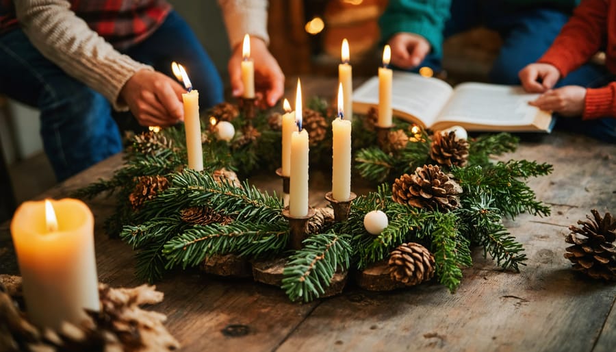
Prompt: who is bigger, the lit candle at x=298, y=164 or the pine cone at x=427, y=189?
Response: The lit candle is bigger.

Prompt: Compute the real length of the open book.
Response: My estimate is 0.333 meters.

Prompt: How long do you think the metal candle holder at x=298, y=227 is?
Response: I make the metal candle holder at x=298, y=227 about 0.049 meters.

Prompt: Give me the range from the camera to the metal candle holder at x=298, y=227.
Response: 1.070 meters or so.

